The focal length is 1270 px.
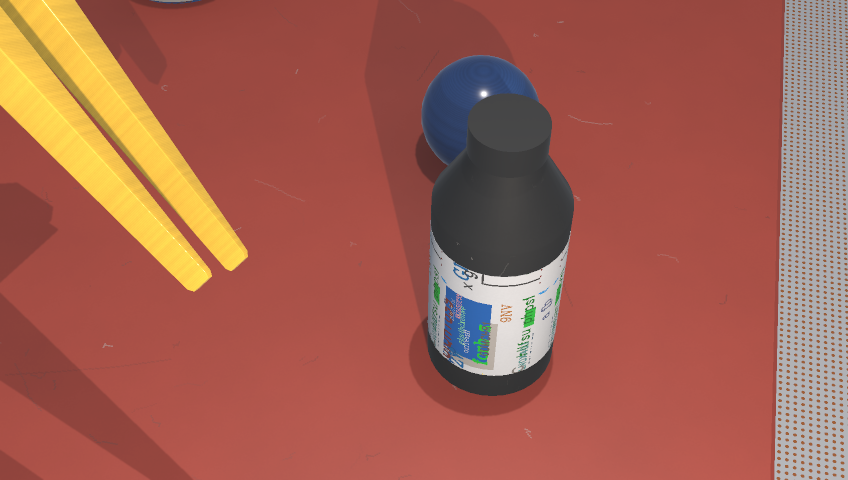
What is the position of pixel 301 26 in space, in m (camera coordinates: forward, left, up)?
(0.688, 0.066, 0.116)

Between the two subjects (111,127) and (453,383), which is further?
(453,383)

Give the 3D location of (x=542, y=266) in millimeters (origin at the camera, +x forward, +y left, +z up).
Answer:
(476, -44, -10)

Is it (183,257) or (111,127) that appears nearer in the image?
(183,257)

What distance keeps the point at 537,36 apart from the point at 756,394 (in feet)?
0.80

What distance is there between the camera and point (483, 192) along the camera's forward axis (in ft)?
1.50

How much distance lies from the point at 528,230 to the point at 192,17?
0.31 m

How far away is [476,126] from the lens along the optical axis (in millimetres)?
449

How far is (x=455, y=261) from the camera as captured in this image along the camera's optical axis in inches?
18.79

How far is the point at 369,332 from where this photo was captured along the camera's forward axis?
1.818ft

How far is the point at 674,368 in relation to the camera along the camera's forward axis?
0.54 m

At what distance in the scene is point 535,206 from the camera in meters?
0.46

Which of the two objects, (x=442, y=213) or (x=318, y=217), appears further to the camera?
(x=318, y=217)

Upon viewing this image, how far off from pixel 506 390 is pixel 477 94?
137 mm

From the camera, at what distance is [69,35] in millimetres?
418

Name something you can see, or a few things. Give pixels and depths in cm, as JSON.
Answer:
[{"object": "bottle", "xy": [498, 250], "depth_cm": 46.3}]

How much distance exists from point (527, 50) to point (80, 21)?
304mm

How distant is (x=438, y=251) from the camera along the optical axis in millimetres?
485
